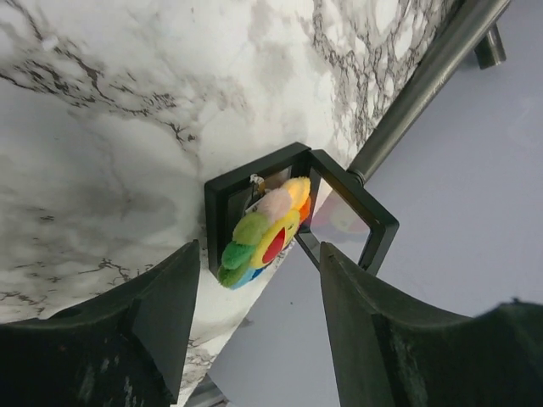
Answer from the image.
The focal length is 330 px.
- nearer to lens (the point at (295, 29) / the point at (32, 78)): The point at (32, 78)
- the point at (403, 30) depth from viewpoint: 8.7 in
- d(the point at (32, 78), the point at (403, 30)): 8.5 in
